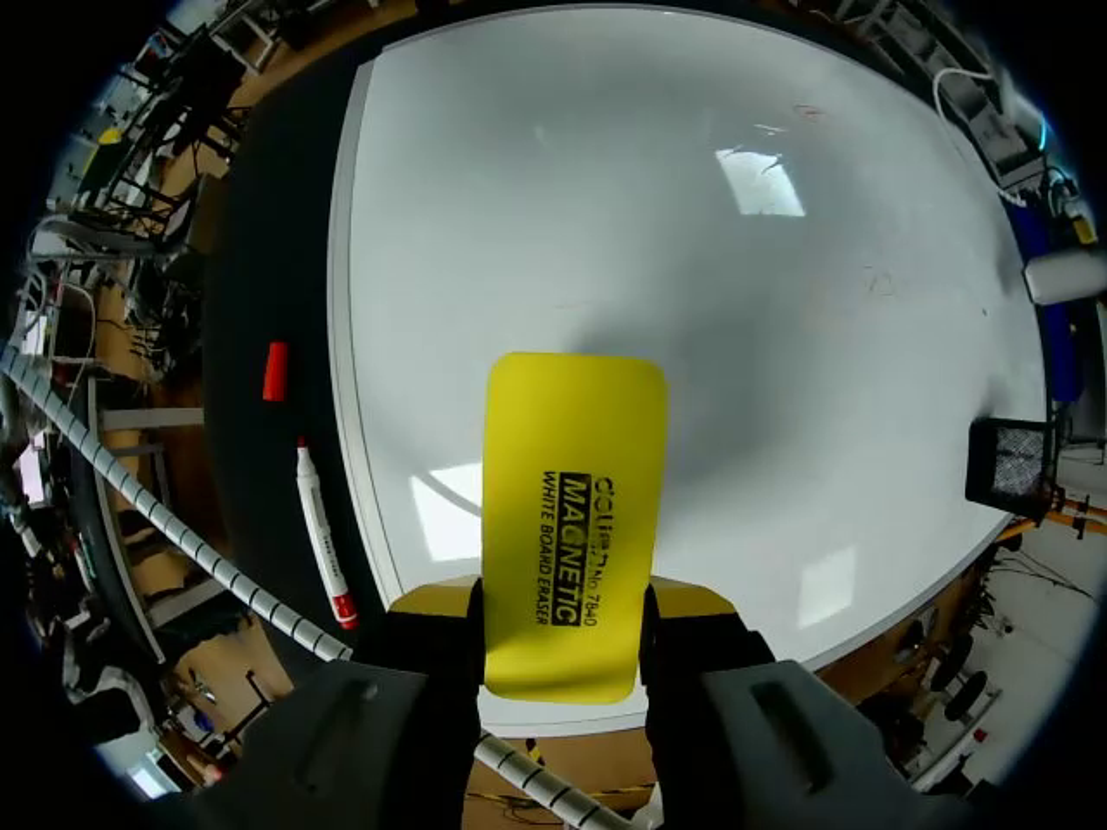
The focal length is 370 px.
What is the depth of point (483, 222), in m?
0.173
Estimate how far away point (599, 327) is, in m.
0.174
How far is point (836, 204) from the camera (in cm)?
16.3
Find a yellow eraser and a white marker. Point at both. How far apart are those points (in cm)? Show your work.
Yellow eraser: at (575, 427), depth ≈ 8.9 cm
White marker: at (343, 609), depth ≈ 18.3 cm
Difference across the image ≈ 18.9 cm
Depth difference = 18.3 − 8.9 = 9.4 cm
Straight-line distance = √(difference across the image² + depth difference²) = √(18.9² + 9.4²) = 21.1 cm
